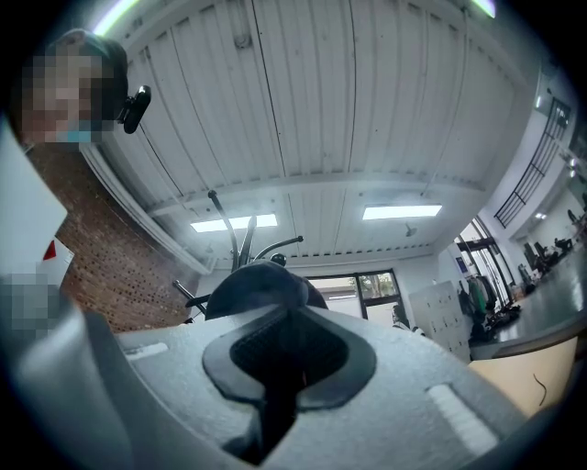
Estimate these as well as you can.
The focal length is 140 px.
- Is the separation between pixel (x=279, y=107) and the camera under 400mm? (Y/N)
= N
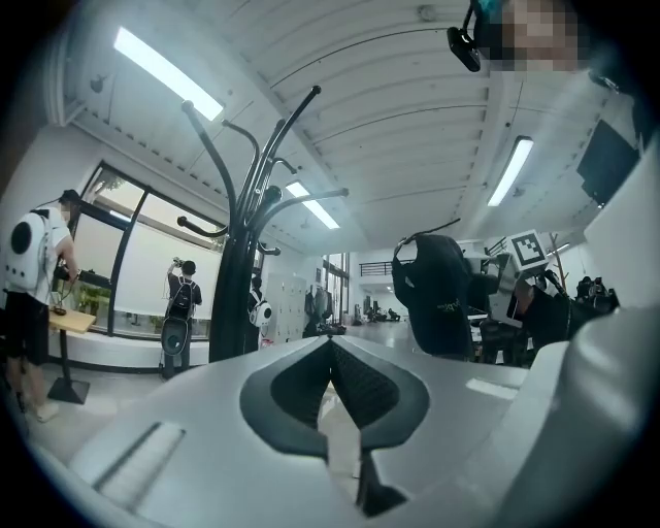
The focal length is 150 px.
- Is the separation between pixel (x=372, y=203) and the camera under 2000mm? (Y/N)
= N
